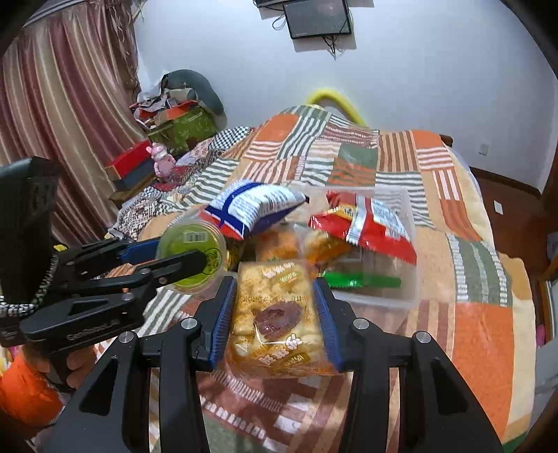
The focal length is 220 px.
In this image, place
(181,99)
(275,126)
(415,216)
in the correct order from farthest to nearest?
(181,99) > (275,126) > (415,216)

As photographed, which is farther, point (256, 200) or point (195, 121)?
point (195, 121)

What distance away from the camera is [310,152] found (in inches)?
22.29

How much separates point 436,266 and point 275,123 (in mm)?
722

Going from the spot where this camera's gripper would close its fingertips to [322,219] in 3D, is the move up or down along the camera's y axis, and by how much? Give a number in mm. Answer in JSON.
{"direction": "up", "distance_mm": 46}

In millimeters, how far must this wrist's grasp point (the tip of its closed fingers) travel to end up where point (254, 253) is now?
102

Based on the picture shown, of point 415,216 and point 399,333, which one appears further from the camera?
point 415,216

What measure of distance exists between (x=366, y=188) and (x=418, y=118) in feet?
4.713

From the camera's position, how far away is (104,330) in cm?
7.4

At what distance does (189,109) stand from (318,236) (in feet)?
5.639

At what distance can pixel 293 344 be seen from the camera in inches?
3.32

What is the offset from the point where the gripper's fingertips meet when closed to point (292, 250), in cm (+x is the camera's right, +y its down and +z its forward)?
(1.9, -1.7, 8.9)

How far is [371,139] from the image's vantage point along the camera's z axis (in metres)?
0.595

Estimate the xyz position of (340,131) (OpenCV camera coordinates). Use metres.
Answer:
(0.243, -0.358, 0.686)

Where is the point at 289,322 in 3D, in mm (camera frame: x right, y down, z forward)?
(8, 42, 93)

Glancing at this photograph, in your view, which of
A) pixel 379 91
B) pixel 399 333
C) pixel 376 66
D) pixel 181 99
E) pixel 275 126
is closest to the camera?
pixel 399 333

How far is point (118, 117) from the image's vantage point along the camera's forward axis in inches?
50.19

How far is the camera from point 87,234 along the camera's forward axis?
4.237 ft

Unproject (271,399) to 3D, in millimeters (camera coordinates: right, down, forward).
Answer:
(-1, 151, 150)

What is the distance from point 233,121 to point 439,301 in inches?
74.30

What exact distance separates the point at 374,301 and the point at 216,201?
18.6cm

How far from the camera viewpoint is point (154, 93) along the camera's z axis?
1.355m

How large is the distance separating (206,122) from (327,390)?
1.880 m

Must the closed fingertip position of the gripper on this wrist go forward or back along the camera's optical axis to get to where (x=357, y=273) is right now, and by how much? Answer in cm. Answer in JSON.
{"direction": "forward", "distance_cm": 5.7}

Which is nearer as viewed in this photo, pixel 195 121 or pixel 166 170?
pixel 166 170

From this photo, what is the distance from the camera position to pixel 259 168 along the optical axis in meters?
0.629

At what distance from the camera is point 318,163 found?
0.539 m
